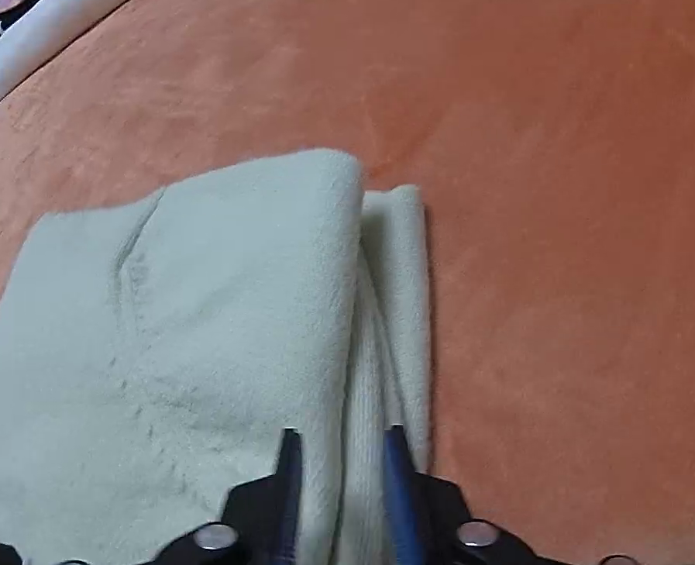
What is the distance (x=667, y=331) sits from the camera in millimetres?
164

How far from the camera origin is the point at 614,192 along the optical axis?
20.2cm

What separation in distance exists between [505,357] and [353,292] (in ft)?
0.227

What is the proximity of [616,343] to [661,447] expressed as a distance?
1.82 inches

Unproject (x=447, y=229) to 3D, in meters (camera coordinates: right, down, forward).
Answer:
(0.048, -0.026, 0.228)

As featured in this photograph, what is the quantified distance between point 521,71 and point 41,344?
12.40 inches

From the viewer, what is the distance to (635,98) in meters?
0.222

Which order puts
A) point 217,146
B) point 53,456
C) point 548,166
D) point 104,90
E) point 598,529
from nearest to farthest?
point 598,529 < point 53,456 < point 548,166 < point 217,146 < point 104,90

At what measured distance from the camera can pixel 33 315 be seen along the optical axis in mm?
227

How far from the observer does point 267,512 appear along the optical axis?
0.085 metres

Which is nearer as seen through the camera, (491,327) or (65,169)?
(491,327)

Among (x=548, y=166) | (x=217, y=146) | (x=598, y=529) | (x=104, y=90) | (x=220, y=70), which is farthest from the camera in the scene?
(x=104, y=90)

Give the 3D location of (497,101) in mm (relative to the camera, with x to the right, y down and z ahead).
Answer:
(87, -107, 257)

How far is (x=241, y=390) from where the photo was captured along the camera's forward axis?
0.152 m

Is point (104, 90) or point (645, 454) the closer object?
point (645, 454)

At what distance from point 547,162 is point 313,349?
0.157m

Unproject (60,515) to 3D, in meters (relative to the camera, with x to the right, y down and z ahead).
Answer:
(-0.121, 0.096, 0.158)

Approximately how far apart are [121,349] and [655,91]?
1.016 ft

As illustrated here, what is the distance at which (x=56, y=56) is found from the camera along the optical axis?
82.0cm

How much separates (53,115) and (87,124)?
6.64 inches

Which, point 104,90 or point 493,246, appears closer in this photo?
point 493,246

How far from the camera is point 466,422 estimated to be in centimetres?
18.1

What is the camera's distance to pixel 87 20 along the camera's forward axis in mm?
801
